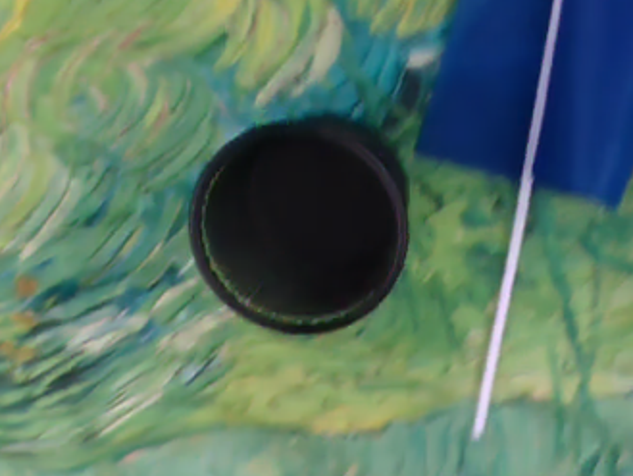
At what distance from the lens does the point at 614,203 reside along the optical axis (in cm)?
41.7

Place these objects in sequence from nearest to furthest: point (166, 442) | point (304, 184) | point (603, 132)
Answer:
point (603, 132) < point (304, 184) < point (166, 442)

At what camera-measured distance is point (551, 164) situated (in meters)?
0.42

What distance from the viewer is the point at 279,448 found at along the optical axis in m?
0.47

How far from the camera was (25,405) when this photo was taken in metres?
0.49

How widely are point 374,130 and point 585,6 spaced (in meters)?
0.12

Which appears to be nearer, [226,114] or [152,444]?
[226,114]

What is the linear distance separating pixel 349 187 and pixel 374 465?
15.4cm

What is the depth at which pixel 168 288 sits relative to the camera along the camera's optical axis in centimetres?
46.2

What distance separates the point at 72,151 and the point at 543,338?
257 millimetres

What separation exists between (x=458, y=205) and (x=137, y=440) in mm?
217

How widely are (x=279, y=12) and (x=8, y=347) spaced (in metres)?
0.23

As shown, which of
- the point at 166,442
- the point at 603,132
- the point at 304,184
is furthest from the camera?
the point at 166,442

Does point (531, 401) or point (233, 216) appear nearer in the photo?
point (233, 216)

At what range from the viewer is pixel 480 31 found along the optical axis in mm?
414

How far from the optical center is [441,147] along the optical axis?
428 millimetres

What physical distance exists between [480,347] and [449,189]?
0.280ft

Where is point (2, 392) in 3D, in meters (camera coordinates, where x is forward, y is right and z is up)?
(0.487, -0.167, -0.083)

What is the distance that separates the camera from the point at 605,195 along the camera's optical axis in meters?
0.42

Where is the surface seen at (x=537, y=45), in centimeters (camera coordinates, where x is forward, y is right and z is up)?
(41.1, 10.5, 9.2)

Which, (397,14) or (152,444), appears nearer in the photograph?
(397,14)

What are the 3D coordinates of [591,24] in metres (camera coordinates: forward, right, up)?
(0.400, 0.128, 0.100)

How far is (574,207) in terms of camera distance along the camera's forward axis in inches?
16.83
